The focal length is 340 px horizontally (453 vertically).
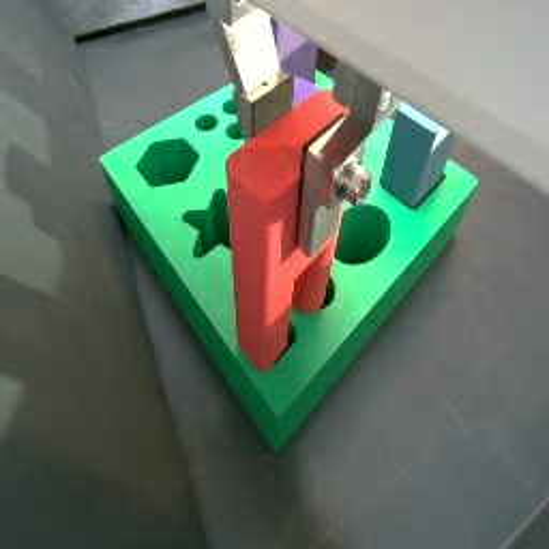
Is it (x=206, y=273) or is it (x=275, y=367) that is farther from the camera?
(x=206, y=273)

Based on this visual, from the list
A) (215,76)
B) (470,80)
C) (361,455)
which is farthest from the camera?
(215,76)

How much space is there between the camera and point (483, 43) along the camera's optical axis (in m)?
0.056

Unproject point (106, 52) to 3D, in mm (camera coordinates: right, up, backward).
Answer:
(-238, 248, -489)

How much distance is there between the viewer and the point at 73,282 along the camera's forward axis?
0.746ft

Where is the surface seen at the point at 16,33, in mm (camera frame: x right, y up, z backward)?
(-275, 200, -365)

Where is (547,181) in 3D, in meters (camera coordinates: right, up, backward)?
(0.051, 0.013, -0.060)

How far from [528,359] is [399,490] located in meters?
0.136

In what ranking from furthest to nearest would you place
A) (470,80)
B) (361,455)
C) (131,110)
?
1. (131,110)
2. (361,455)
3. (470,80)

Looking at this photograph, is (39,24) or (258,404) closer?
(258,404)

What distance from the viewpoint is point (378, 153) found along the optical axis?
0.965 feet

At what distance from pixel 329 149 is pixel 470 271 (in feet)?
0.803

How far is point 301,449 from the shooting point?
22.2 cm

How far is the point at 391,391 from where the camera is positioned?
24.2cm

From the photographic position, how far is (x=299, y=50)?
317 millimetres

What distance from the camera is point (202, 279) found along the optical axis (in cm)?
22.6

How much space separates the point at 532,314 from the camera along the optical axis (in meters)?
0.275

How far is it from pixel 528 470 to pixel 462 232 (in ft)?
0.536

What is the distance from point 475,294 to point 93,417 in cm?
29.4

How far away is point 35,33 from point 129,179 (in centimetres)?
26.2

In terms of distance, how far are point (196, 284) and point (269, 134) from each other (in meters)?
0.113

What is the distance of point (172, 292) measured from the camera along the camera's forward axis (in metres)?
0.266

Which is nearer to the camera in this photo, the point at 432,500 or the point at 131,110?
the point at 432,500
